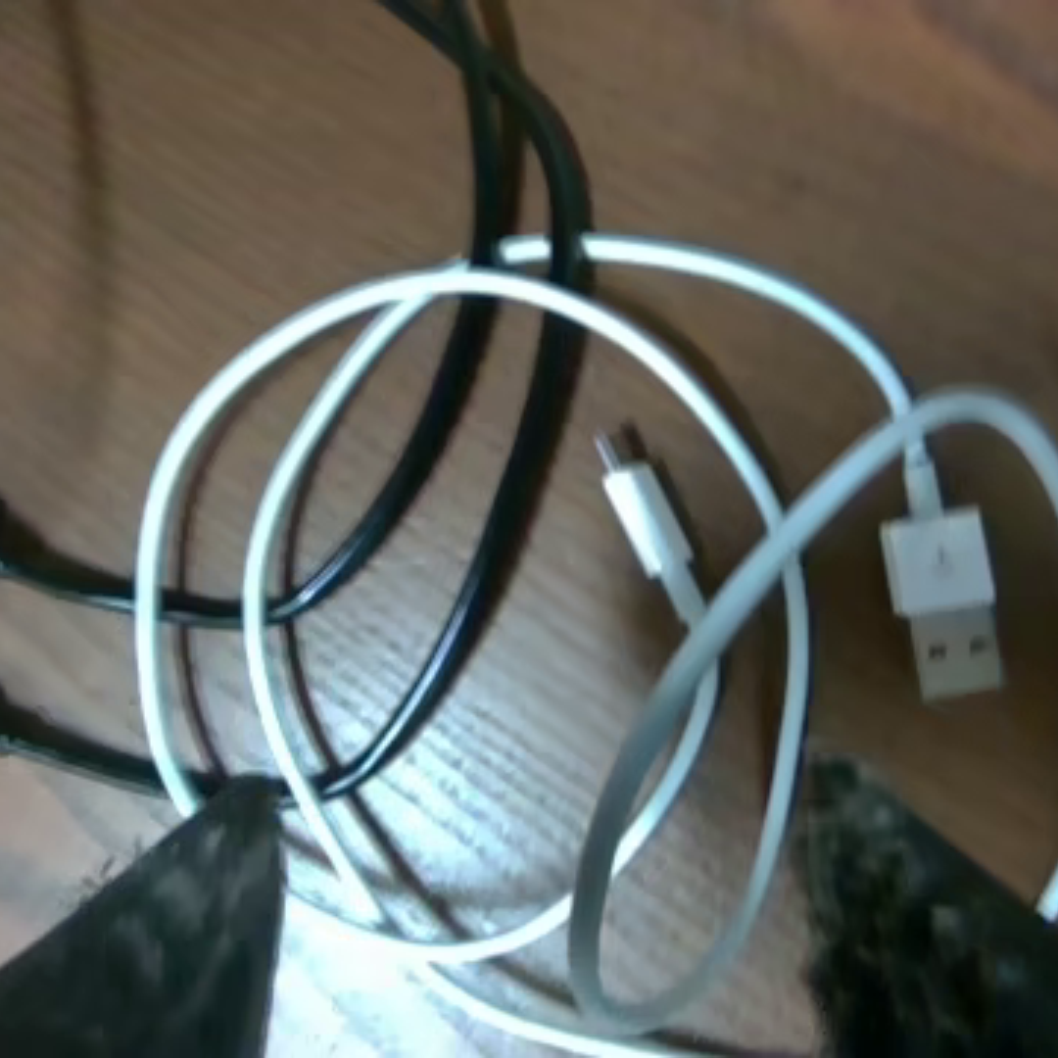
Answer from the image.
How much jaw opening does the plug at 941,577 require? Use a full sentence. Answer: A grasp on the plug at 941,577 requires a jaw opening of about 0.014 m.
